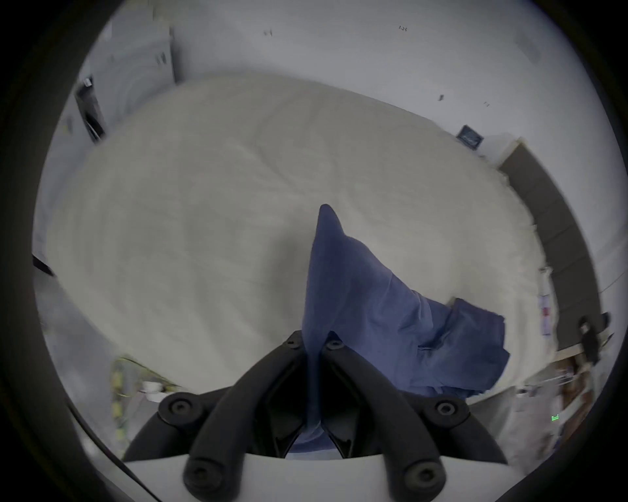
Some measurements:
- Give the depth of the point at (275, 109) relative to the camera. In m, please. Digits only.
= 0.400
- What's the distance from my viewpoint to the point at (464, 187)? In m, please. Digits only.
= 0.442
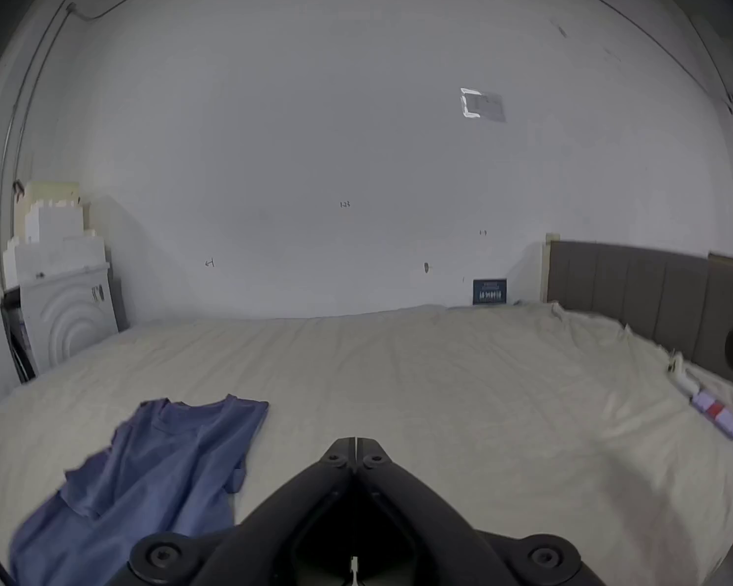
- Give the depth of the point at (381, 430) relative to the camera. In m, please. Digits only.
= 0.394
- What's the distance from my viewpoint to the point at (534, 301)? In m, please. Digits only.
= 1.215
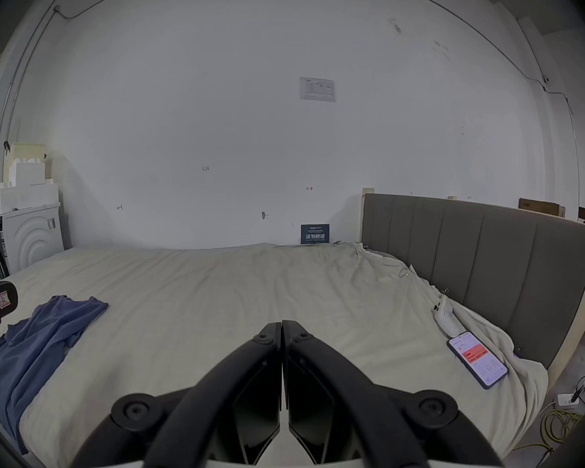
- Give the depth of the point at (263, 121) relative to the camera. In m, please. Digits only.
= 1.087
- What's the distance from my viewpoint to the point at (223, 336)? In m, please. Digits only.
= 0.418
